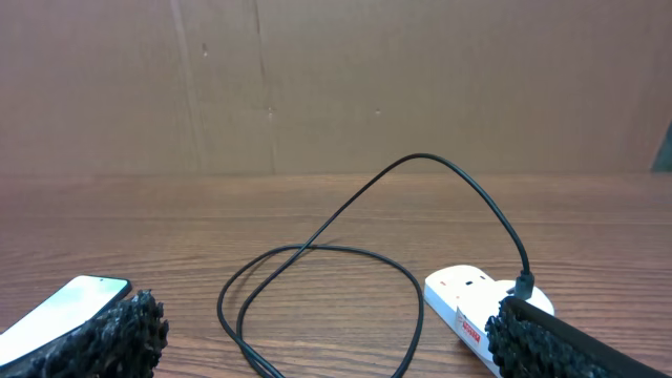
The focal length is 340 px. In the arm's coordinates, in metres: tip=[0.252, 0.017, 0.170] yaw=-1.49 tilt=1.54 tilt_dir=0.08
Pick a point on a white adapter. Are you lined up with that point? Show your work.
White adapter: pixel (469, 297)
Going straight down, the gripper lands: below the picture
Gap right in the picture ≈ 0.104 m
Gap up in the picture ≈ 0.138 m
Picture right, in the arm's axes = (cos(yaw), sin(yaw)) = (cos(-1.49), sin(-1.49)) = (0.081, -0.997)
Picture up, in the arm's axes = (-sin(yaw), cos(yaw)) = (0.997, 0.081)
Move = gap right × picture right + gap up × picture up = 0.104 × (0.081, -0.997) + 0.138 × (0.997, 0.081) = (0.146, -0.093) m
Goal = tip + move = (0.252, 0.017) + (0.146, -0.093) = (0.398, -0.076) m
Length of the move = √(0.146² + (-0.093)²) = 0.173 m
Lined up (within 0.02 m)? 0.173 ≥ 0.02, so no
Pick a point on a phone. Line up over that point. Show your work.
Phone: pixel (89, 293)
Going straight down, the gripper lands: below the picture
Gap right in the picture ≈ -0.270 m
Gap up in the picture ≈ 0.202 m
Picture right, in the arm's axes = (cos(yaw), sin(yaw)) = (cos(-1.49), sin(-1.49)) = (0.081, -0.997)
Picture up, in the arm's axes = (-sin(yaw), cos(yaw)) = (0.997, 0.081)
Move = gap right × picture right + gap up × picture up = -0.270 × (0.081, -0.997) + 0.202 × (0.997, 0.081) = (0.180, 0.286) m
Goal = tip + move = (0.252, 0.017) + (0.180, 0.286) = (0.432, 0.303) m
Length of the move = √(0.180² + 0.286²) = 0.338 m
Lined up before the move (within 0.02 m)? 0.338 ≥ 0.02, so no
